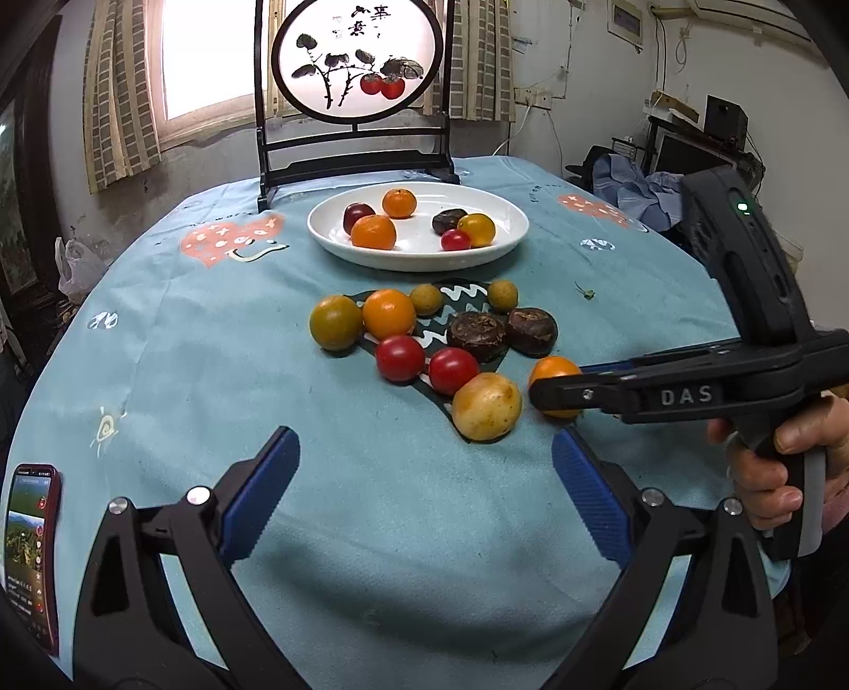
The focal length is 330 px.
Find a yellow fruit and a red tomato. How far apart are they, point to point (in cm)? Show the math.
Yellow fruit: at (334, 319), depth ~ 21.1 cm
Red tomato: at (455, 367), depth ~ 18.7 cm
Difference in the image plane ~ 8.3 cm
Depth difference = 21.1 - 18.7 = 2.4 cm
Distance = sqrt(difference in the image plane**2 + depth difference**2) = sqrt(8.3**2 + 2.4**2) = 8.6 cm
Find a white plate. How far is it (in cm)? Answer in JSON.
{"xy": [411, 259], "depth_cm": 27.0}
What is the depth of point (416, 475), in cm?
15.7
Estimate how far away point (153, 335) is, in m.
0.224
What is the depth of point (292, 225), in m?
0.396
